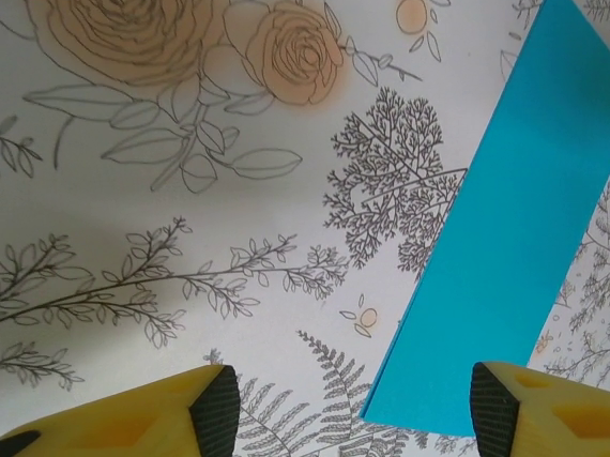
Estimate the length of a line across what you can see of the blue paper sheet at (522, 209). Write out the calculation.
Actual size: about 19.6 cm
Edge pixels: (425, 430), (599, 37)
Size in pixels = sqrt((599 - 425)^2 + (430 - 37)^2) = 430 px
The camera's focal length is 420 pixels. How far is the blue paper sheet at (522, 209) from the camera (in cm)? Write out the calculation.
Distance = focal length * actual size / size in pixels = 420 * 19.6 / 430 = 19.1 cm
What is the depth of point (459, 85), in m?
0.149
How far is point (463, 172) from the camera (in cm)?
16.1
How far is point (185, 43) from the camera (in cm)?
9.8
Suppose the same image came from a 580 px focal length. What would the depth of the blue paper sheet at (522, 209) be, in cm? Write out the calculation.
Distance = focal length * actual size / size in pixels = 580 * 19.6 / 430 = 26.4 cm
